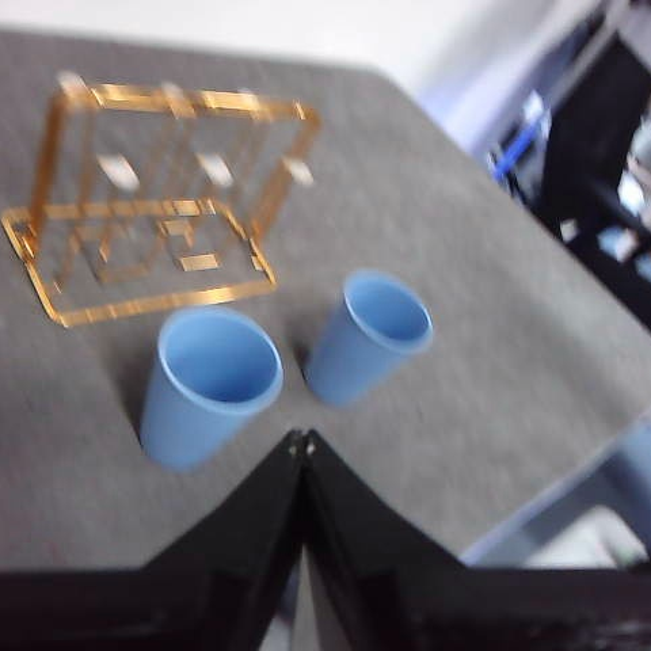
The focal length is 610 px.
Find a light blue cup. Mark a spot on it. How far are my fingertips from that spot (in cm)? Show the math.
Where the fingertips would meet: pixel (301, 450), depth ≈ 13.3 cm
Light blue cup: pixel (217, 369), depth ≈ 45.2 cm
Ahead = object depth - fingertip depth = 45.2 - 13.3 = 31.9 cm
Right of the fingertips ≈ -6.2 cm
Down from the fingertips ≈ 0.5 cm
Straight-line distance = √(ahead² + right² + down²) = √(31.9² + (-6.2)² + 0.5²) = 32.5 cm
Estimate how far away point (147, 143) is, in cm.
69.6
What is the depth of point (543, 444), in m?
0.65
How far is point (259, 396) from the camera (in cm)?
40.0
